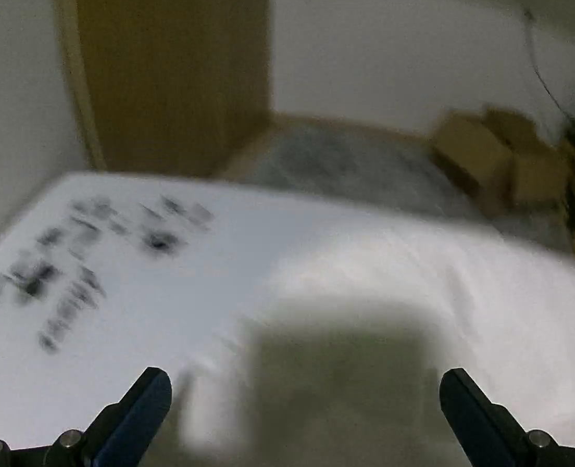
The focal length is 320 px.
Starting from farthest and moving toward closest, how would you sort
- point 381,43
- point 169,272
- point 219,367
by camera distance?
point 381,43 > point 169,272 > point 219,367

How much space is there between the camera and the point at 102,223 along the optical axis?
35.8 cm

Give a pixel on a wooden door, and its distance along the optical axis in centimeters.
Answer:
(166, 41), 67.0 centimeters

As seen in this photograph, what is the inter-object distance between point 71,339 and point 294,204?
280mm

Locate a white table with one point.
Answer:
(0,386)

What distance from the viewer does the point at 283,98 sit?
159.1 cm

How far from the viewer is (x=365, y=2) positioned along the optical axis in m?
1.159

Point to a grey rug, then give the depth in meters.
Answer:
(354,161), 1.268 meters

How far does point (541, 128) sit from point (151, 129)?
1719 mm

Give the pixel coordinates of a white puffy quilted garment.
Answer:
(494, 333)

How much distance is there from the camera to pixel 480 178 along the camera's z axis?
91.1 centimetres

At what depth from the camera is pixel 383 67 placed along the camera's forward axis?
1.338 metres

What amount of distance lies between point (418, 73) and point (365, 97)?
29.7cm

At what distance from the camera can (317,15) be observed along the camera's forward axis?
126.4 centimetres

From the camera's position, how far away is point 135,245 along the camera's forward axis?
1.062 ft

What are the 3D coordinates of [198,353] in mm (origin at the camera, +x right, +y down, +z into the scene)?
(-70, 90, 227)

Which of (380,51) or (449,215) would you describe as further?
(380,51)

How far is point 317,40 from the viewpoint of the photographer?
1349 millimetres

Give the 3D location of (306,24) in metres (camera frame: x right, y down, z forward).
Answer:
(0.071, -1.025, 1.307)

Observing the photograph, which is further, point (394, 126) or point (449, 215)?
point (394, 126)

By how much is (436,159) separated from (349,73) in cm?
59.5
